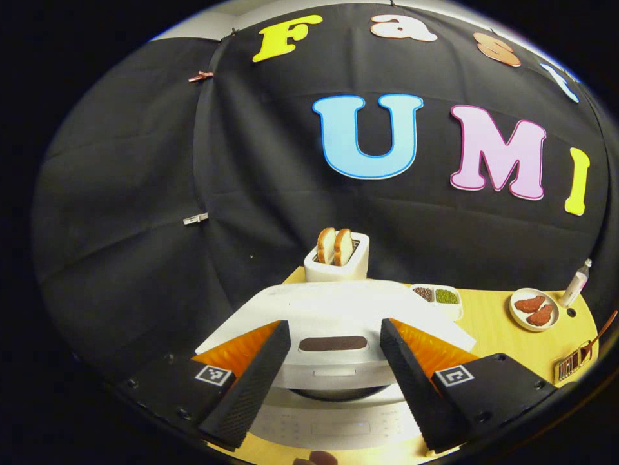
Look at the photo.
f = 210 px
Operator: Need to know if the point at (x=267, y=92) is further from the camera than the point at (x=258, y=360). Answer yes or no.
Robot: Yes.
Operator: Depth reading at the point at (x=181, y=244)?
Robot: I'd say 715mm.
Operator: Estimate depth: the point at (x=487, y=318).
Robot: It's about 350mm away.
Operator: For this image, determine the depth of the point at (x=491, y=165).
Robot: About 391mm from the camera.
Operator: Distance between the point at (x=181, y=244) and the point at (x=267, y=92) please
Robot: The distance is about 716mm.
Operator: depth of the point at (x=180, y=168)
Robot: Its depth is about 667mm.
